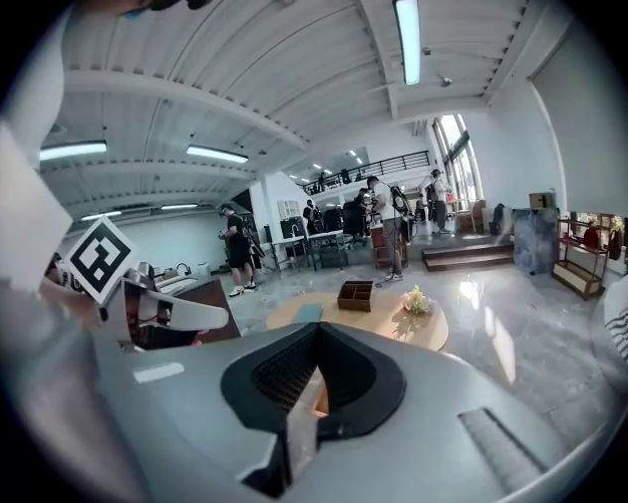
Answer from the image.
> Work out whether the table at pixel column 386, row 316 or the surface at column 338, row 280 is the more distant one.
the surface at column 338, row 280
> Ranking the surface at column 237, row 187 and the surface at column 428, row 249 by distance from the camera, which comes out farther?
the surface at column 237, row 187
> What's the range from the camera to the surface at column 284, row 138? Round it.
about 2.3 m
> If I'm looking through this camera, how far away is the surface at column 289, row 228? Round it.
about 3.9 m
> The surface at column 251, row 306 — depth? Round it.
about 2.1 m
